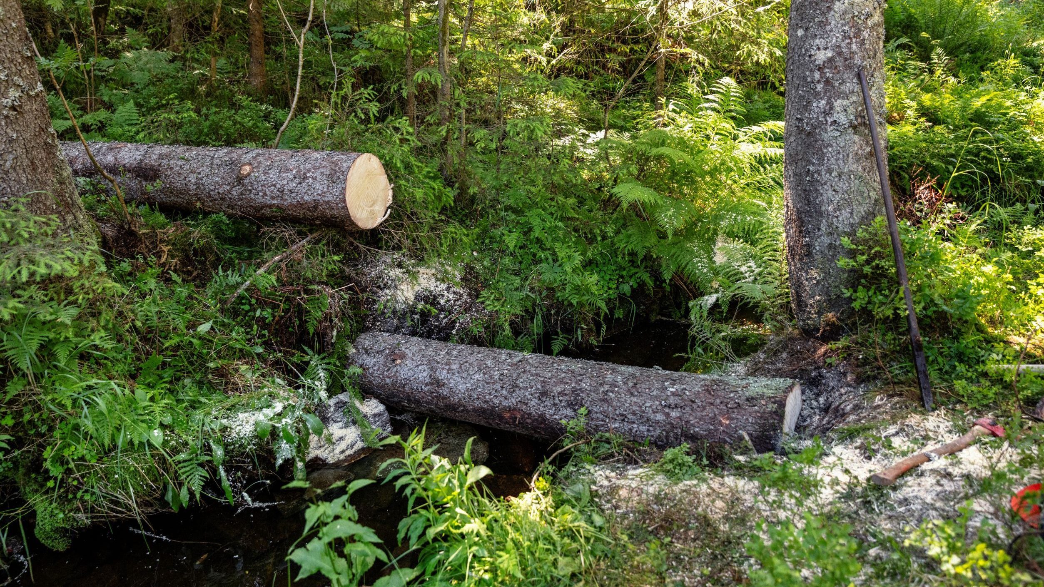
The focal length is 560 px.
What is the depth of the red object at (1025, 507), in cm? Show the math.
Edges: (1033, 484), (1033, 527)
True size ≈ 16.0 cm
Size in the image = 527 − 484 = 43 px
Depth = focal length × true size ÷ size in the image = 560 × 16.0 ÷ 43 = 208.4 cm
